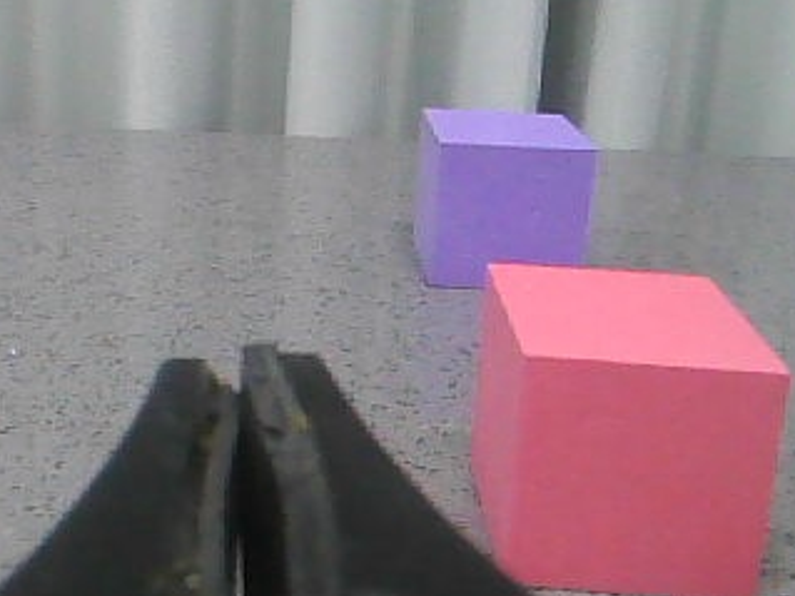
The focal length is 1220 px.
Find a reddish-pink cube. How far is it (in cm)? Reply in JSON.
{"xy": [634, 390], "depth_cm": 28.2}
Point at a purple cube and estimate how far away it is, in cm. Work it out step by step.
Location: (507, 175)
Edge pixels: (419, 194), (588, 207)
Apparent size = √((588 − 419)² + (207 − 194)²) = 169 px
Actual size ≈ 6.6 cm
Distance from the camera = focal length × actual size / apparent size = 1220 × 6.6 / 169 = 47.6 cm
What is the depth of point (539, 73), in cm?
72.3
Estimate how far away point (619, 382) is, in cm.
28.2
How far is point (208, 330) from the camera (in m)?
0.44
